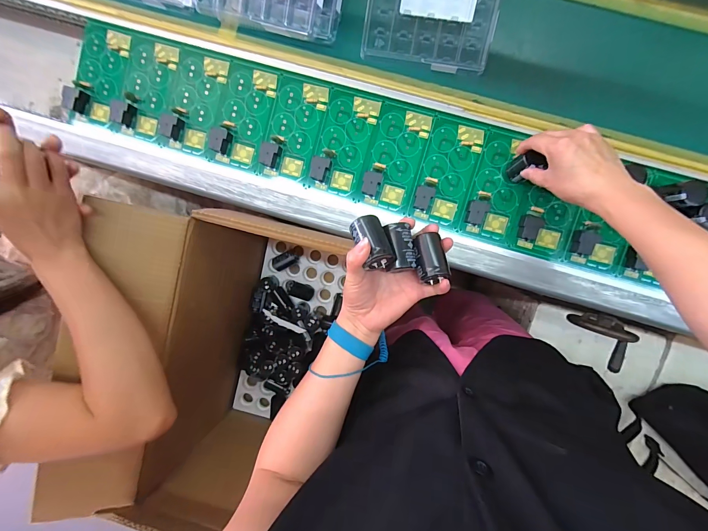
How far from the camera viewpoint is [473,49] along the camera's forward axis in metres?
0.445

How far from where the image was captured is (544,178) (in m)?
0.391

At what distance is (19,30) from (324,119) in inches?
22.87

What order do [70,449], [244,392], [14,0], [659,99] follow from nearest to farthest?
[70,449] → [659,99] → [14,0] → [244,392]

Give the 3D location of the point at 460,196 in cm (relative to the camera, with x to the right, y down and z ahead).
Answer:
(15.9, -10.3, 48.7)

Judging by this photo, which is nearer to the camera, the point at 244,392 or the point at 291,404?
the point at 291,404

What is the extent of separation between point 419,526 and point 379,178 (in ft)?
1.312

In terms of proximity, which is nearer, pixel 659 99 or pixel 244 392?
pixel 659 99

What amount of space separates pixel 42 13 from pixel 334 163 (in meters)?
0.513

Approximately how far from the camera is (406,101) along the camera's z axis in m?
0.479

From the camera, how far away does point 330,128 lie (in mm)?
490

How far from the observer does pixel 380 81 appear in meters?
0.474

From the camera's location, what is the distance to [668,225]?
301 mm

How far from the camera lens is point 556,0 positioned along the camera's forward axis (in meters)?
0.435

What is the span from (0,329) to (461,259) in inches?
24.81

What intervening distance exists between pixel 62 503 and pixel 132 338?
29.2 cm

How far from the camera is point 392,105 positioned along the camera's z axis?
1.579ft

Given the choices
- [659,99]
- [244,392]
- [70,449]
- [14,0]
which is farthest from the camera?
[244,392]

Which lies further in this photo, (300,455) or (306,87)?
(306,87)

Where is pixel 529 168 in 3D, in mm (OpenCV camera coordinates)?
(226, -126, 422)

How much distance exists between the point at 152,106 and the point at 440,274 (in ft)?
1.642

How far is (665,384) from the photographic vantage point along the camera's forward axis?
2.265 ft

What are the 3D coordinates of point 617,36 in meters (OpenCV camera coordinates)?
(0.340, -0.296, 0.422)
